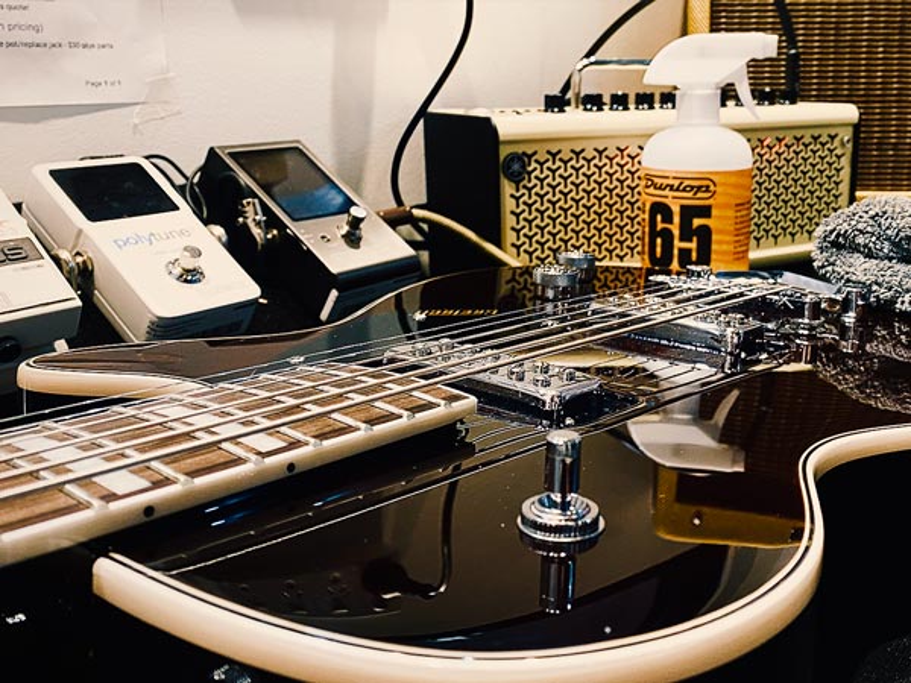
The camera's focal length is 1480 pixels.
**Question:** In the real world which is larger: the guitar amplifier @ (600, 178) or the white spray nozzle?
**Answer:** The guitar amplifier.

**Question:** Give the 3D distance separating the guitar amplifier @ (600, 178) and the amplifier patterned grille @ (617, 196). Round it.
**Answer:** 0.02 m.

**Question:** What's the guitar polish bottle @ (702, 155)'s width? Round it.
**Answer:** 0.07 m.

